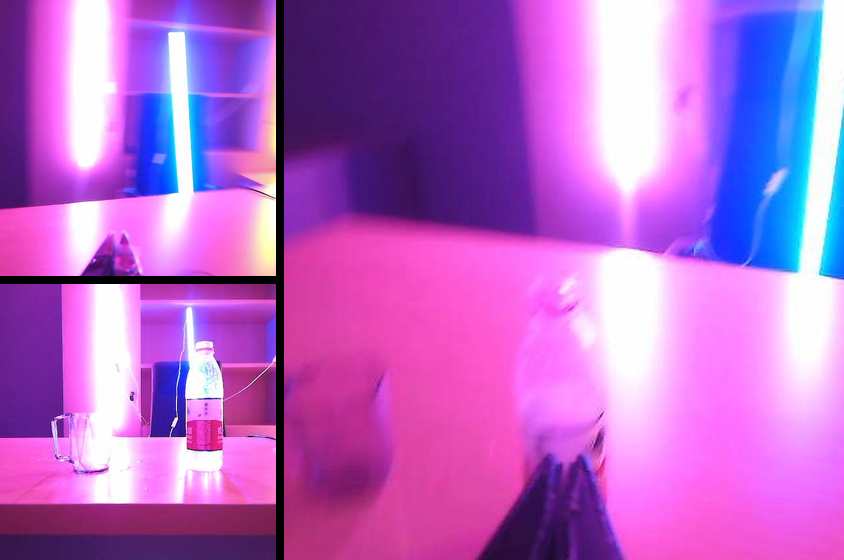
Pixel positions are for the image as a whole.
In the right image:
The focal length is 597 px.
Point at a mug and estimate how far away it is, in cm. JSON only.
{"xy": [333, 421], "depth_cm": 47.5}
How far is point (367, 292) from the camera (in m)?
0.918
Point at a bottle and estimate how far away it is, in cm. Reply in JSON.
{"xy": [558, 375], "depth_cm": 40.6}
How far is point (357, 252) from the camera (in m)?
1.083
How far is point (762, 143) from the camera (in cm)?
141.2
